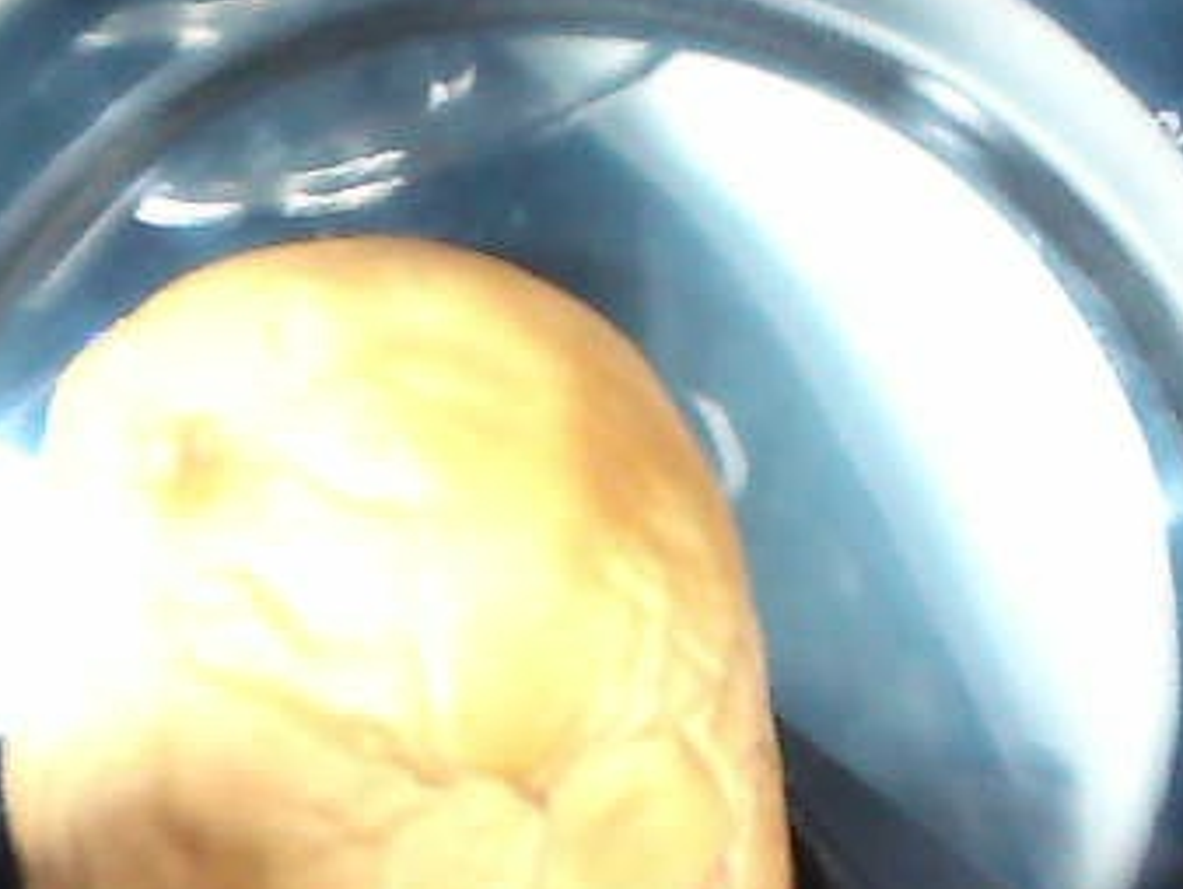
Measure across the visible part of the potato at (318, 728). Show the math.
Physical span: about 4.6 cm
Endpoints: (12, 728), (771, 728)
Span in the image = 771 - 12 = 759 px
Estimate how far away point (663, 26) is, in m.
0.138
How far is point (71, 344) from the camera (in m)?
0.146
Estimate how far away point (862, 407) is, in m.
0.136
